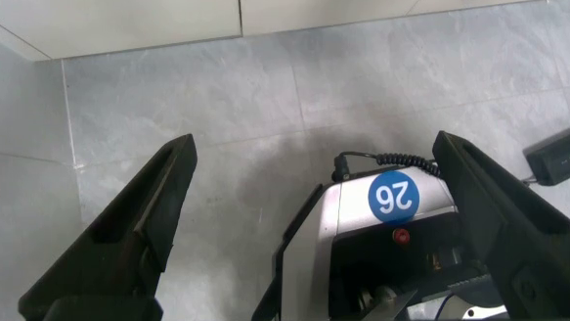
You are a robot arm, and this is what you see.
The grey floor at (x=226, y=106) and the spot at pixel (x=188, y=210) are 0.276 metres apart.
The small black box at (x=566, y=155) and the spot at pixel (x=268, y=88) are 0.833 metres apart.
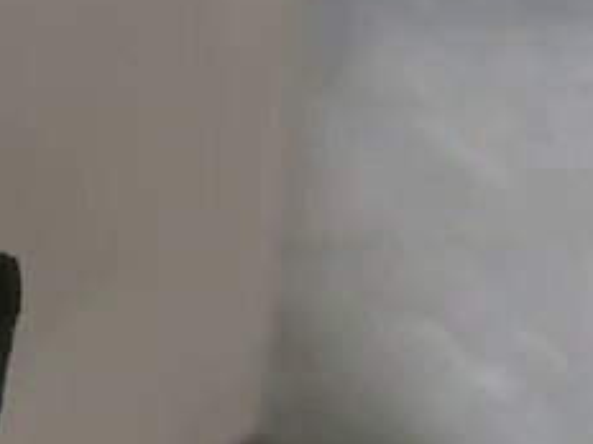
The spot at pixel (x=318, y=42) and the spot at pixel (x=578, y=327) are 0.348 metres apart.
The spot at pixel (x=420, y=123) and the spot at pixel (x=415, y=169) are 0.042 metres apart.
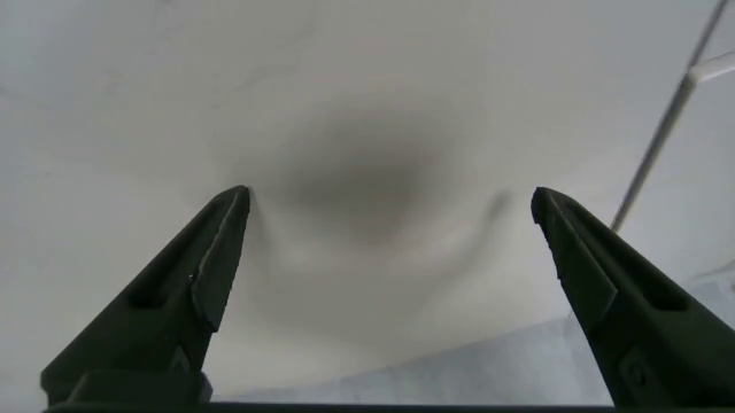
The spot at pixel (x=538, y=366) and the spot at pixel (x=521, y=363) are 0.023 metres apart.
The spot at pixel (x=377, y=391) and the spot at pixel (x=565, y=384) are 0.298 metres apart.
